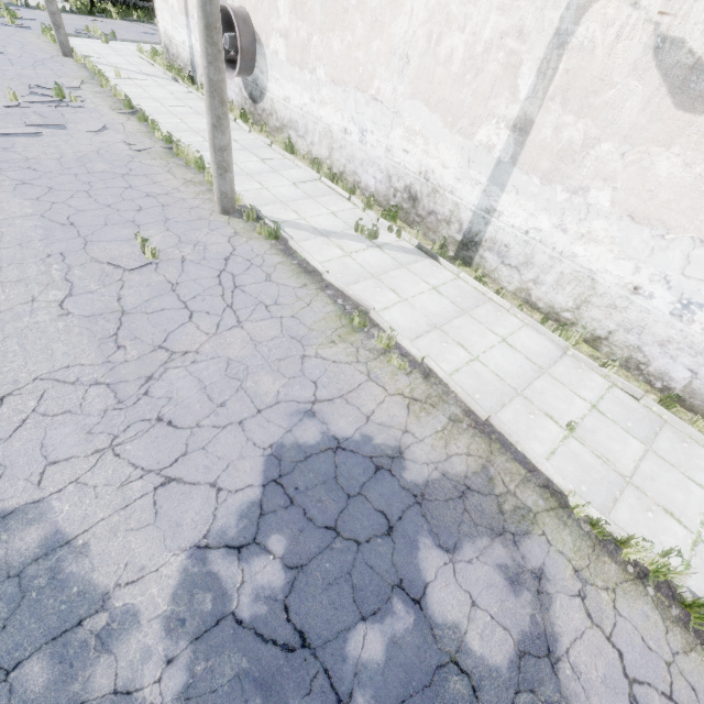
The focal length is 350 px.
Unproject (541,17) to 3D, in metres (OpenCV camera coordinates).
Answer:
(3.40, -6.01, 6.32)

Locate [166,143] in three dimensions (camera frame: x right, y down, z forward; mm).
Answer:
(-6125, -6889, 11633)

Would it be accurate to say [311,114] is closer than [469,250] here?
No

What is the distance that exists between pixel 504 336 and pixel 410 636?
5.69 metres

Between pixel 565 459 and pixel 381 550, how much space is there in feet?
11.1

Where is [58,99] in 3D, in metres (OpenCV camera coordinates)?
(-10.36, -8.92, 12.44)

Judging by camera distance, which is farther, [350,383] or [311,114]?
[311,114]

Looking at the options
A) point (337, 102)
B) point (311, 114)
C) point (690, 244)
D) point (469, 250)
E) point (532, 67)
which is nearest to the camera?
point (690, 244)

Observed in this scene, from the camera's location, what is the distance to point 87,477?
4203 mm

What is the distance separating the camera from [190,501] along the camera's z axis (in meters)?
4.21

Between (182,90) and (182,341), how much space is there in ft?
53.6

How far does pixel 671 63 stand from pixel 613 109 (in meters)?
0.82

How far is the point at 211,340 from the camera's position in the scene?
6027 millimetres

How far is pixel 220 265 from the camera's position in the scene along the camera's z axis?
24.7ft

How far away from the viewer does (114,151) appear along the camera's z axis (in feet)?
34.7

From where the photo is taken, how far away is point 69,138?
35.1ft

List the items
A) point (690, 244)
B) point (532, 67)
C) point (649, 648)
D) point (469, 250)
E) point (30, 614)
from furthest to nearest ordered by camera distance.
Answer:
point (469, 250), point (532, 67), point (690, 244), point (649, 648), point (30, 614)

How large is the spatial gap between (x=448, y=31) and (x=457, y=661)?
10.9m

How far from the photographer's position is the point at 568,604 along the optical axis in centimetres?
412

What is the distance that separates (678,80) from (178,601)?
9.63 m

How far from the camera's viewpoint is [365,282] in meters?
8.02

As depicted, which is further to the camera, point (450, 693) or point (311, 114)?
point (311, 114)

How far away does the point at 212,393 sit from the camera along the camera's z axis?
209 inches
